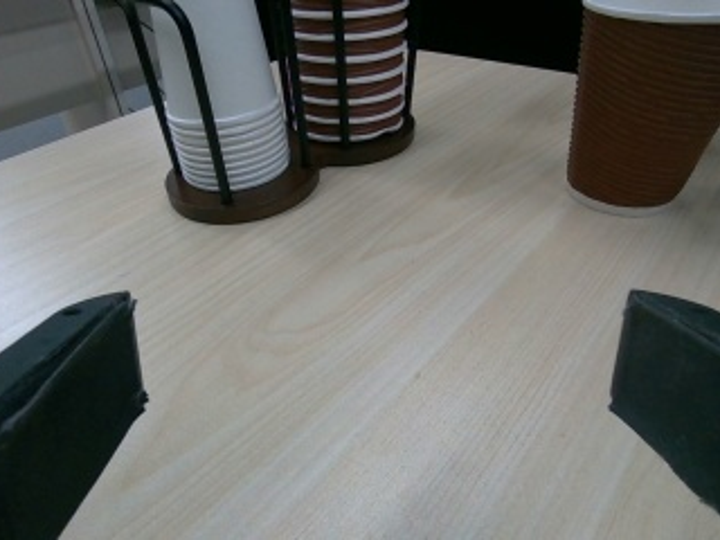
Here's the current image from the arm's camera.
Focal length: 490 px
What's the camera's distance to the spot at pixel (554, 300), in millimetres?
It's 242 mm away.
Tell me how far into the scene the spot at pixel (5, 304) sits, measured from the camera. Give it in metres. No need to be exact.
Its depth is about 0.25 m.
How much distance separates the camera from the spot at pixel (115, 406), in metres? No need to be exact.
Roughly 0.08 m.
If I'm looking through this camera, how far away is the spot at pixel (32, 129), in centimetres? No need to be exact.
Its depth is about 142 cm.
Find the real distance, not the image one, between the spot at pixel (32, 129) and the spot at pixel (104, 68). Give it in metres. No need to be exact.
Around 0.28 m, point to point.
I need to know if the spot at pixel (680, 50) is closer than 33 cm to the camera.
yes
